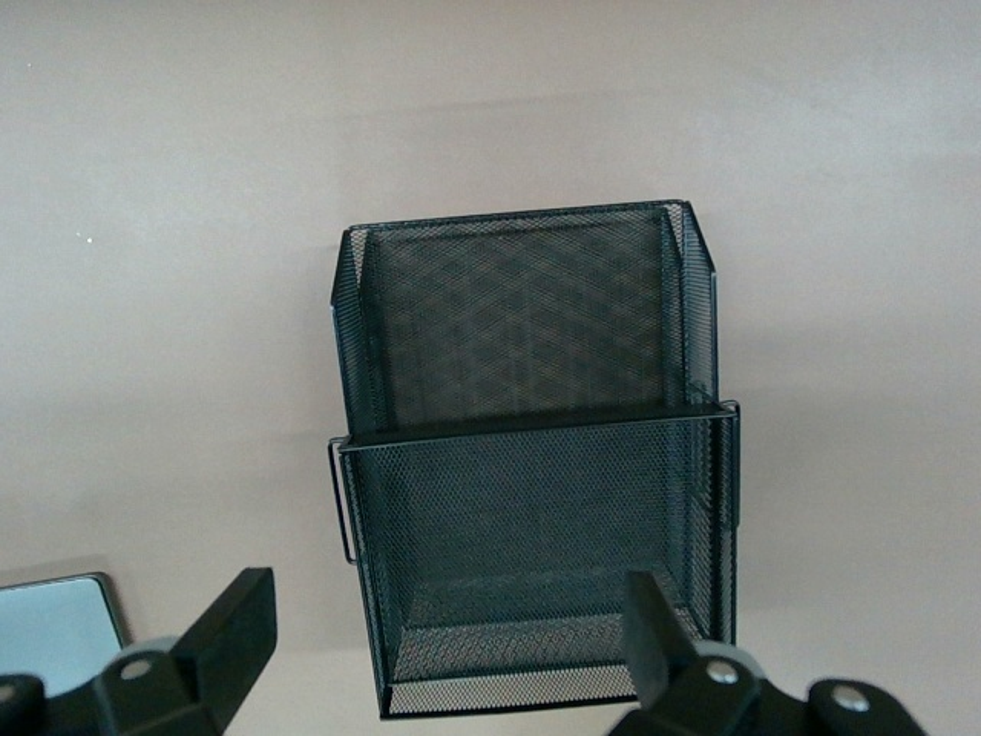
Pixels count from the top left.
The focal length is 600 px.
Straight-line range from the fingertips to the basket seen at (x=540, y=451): 35.6 centimetres.
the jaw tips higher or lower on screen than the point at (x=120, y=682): Higher.
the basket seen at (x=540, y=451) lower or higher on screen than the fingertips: Higher.
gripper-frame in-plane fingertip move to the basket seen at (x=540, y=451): Right by 5.4 centimetres, then down by 5.1 centimetres.
